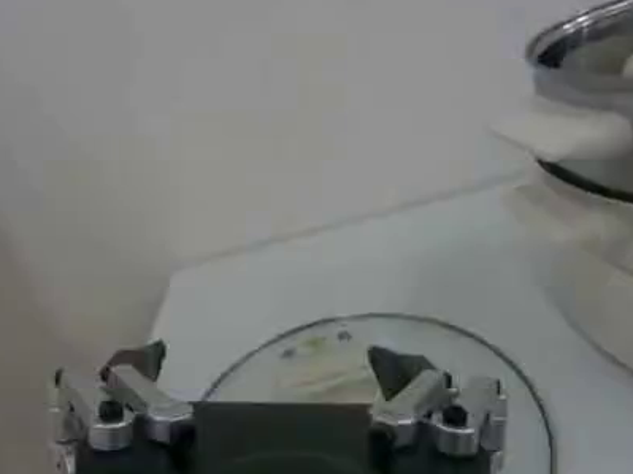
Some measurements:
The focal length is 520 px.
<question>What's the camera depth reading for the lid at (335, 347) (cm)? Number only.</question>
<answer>49.1</answer>
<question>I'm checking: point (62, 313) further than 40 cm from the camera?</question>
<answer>Yes.</answer>
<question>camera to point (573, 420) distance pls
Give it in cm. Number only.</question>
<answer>38.3</answer>
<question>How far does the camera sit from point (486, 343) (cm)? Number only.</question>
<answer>46.4</answer>
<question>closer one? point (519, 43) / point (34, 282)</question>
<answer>point (519, 43)</answer>
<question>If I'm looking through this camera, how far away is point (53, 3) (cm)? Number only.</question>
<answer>58.8</answer>
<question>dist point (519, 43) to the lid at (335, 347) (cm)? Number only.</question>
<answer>42.1</answer>
